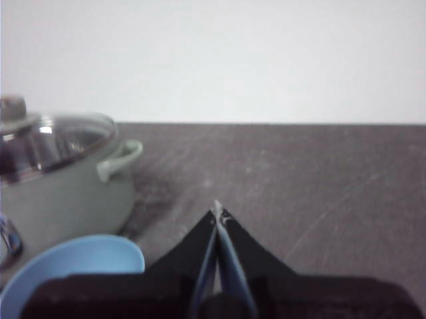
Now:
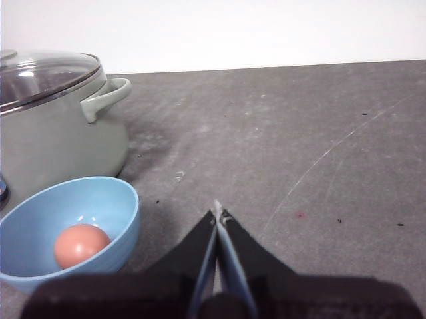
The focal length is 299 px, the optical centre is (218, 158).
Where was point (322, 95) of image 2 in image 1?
[319, 155]
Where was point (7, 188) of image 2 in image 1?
[21, 243]
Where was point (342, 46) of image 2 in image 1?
[338, 108]
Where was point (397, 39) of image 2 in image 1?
[389, 104]
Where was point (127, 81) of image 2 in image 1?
[140, 145]
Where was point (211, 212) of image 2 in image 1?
on the gripper
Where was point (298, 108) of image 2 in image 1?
[296, 167]
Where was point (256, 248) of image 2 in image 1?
on the gripper
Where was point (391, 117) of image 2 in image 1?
[383, 181]
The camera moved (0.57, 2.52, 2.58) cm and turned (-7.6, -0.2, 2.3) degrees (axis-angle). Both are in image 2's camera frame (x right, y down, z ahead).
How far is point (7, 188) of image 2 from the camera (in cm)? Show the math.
In image 1: (21, 243)
Lens distortion: small
Without the rotation = (21, 243) rotated by (7.6, 0.2, -2.3) degrees = (31, 209)
Shift in x = 31 - 7 = 24 px
Pixels from centre = 31 - 218 = -187 px
Depth = (focal length × move right - pixels from centre × move ahead) / shift = (299 × 0.57 - (-187) × 2.58) / 24 = (170.43 - (-482.46)) / 24 = 652.89 / 24 = 27.2 cm
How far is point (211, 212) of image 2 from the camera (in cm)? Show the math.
In image 1: it moves with the camera, so can't triangulate
Depth by eye ≈ 12.3 cm
